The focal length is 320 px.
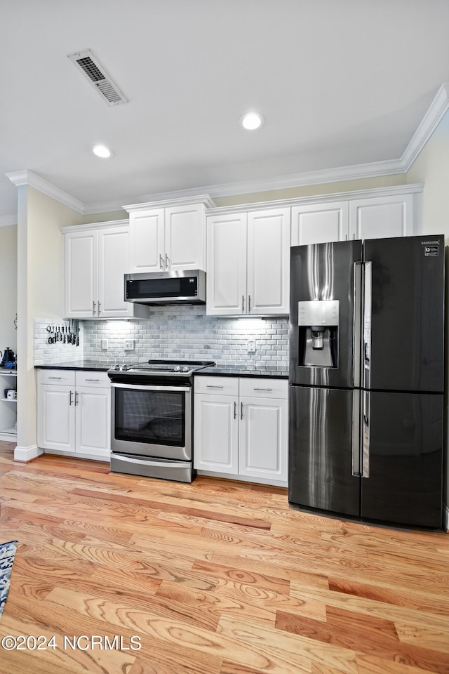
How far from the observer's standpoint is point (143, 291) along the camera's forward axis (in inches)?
124

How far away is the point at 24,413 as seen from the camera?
324 cm

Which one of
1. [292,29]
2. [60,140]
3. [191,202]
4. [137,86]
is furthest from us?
[191,202]

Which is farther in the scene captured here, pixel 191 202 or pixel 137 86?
pixel 191 202

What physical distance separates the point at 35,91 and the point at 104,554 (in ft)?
9.47

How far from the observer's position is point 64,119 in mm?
2336

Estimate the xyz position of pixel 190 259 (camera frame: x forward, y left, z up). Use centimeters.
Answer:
(311, 33, 75)

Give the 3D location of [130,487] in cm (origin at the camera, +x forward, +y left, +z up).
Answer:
(272, 79, -127)

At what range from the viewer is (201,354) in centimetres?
347

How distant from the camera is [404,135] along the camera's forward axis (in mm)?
2510

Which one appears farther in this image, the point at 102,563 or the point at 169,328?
the point at 169,328

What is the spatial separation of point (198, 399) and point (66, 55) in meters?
2.44

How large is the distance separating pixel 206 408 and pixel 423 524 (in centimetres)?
172

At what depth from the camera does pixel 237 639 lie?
1335mm

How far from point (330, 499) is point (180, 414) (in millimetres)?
1348

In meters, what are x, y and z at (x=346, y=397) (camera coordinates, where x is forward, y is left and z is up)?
(2.21, -0.84, -0.41)

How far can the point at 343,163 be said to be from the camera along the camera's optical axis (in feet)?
9.63

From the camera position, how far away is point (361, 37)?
1.69 m

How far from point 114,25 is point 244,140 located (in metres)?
1.19

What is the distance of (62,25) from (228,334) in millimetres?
2496

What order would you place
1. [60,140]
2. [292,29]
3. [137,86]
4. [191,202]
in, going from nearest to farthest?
[292,29] < [137,86] < [60,140] < [191,202]

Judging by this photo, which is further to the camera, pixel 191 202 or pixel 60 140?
pixel 191 202

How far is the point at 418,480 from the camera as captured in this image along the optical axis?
82.6 inches
